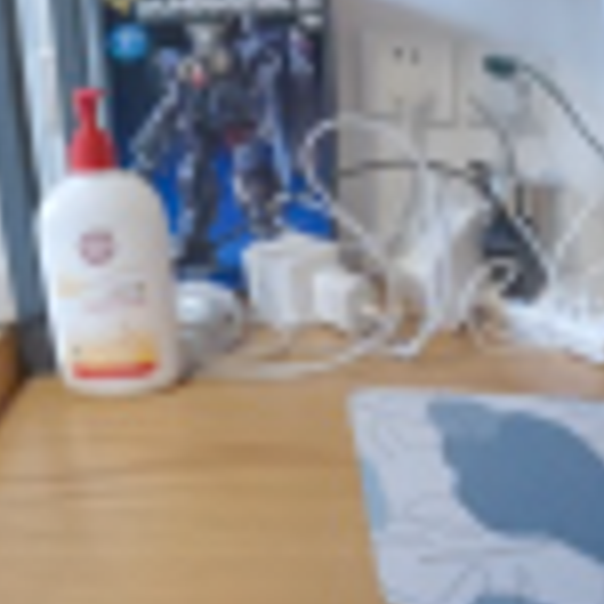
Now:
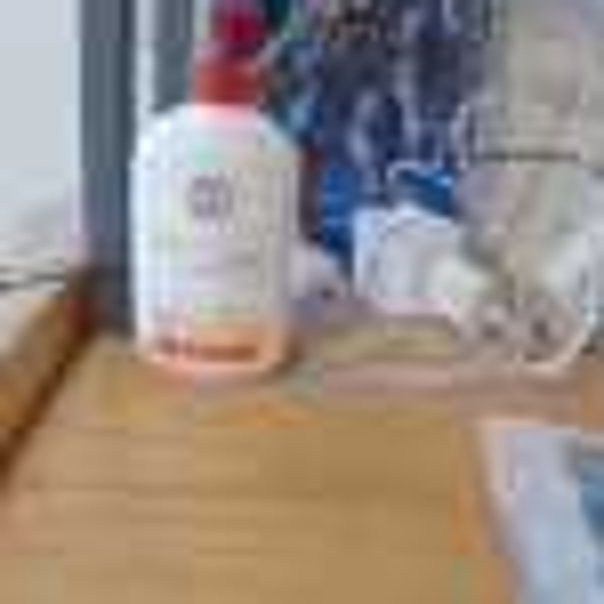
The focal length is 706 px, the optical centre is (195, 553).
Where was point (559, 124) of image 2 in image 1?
[423, 138]
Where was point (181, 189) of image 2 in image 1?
[74, 242]
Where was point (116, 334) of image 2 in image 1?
[46, 371]
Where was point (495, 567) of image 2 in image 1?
[352, 496]
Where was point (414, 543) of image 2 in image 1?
[282, 487]
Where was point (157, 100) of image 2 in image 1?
[70, 177]
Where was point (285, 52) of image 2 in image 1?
[167, 119]
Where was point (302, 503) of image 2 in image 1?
[190, 471]
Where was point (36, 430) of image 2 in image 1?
out of view
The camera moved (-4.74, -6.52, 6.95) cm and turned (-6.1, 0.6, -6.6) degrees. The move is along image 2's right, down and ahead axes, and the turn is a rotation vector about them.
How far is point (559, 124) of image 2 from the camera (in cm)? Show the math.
In image 1: (423, 138)
Lens distortion: too large to triangulate
Estimated depth ≈ 44.5 cm
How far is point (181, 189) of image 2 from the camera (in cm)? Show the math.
In image 1: (74, 242)
Lens distortion: too large to triangulate
Estimated depth ≈ 30.9 cm
